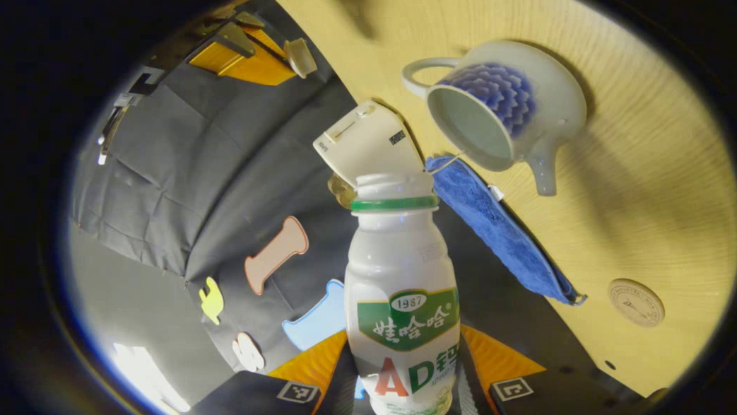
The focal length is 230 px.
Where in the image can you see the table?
[654, 184]

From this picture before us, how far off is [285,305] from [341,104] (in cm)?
69.5

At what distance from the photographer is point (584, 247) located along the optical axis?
0.17 metres

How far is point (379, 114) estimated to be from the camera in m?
0.38

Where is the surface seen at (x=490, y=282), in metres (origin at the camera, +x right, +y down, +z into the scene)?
(0.273, 0.189, 0.427)

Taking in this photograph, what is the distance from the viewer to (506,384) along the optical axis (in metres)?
0.04

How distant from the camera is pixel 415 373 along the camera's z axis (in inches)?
2.95

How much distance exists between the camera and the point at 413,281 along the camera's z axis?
0.08 m

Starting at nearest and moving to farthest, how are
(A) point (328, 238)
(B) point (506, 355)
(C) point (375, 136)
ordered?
1. (B) point (506, 355)
2. (C) point (375, 136)
3. (A) point (328, 238)

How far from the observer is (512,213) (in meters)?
0.29

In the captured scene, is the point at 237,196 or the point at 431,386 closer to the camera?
the point at 431,386

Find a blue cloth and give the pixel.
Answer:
(499, 230)

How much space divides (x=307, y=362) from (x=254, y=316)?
0.68 meters

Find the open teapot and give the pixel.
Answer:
[506, 109]

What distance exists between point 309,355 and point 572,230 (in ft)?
0.94

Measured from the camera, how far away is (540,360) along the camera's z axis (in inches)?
11.32

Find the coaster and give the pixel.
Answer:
(636,302)

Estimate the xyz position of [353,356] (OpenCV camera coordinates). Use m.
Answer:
(-0.011, 0.086, 0.093)

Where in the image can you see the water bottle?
[402, 304]

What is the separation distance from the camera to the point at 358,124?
0.38 m

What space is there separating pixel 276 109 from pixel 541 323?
1.03 m

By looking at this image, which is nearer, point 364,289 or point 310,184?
point 364,289
